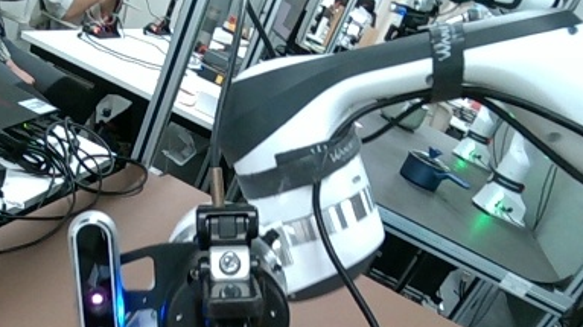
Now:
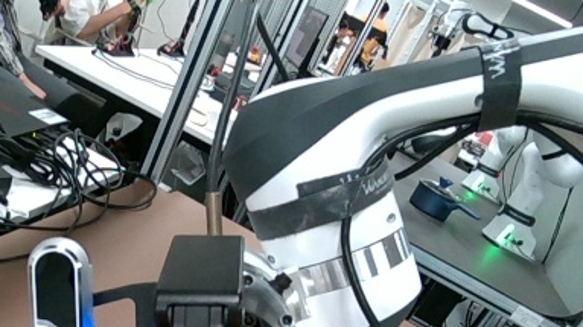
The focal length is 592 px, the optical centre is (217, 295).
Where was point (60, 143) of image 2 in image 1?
[50, 132]
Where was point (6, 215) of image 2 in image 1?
[2, 206]
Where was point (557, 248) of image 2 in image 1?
[547, 214]
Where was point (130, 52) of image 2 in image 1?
[115, 33]
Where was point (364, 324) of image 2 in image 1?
moved
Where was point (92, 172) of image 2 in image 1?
[83, 160]
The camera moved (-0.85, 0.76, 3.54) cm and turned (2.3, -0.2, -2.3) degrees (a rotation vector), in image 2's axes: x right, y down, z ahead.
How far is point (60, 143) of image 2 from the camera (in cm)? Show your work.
Same point in image 1: (50, 132)
Lens distortion: small
Corrected for the turn = (50, 132) rotated by (-2.3, 0.2, 2.3) degrees = (60, 151)
Shift in y = 151 - 143 = 8 px, too small to triangulate
Depth by eye ~ 116.5 cm
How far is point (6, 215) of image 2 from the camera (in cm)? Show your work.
Same point in image 1: (2, 206)
Lens distortion: small
Corrected for the turn = (2, 206) rotated by (-2.3, 0.2, 2.3) degrees = (9, 222)
Shift in y = 222 - 215 = 7 px, too small to triangulate
Depth by eye ~ 91.0 cm
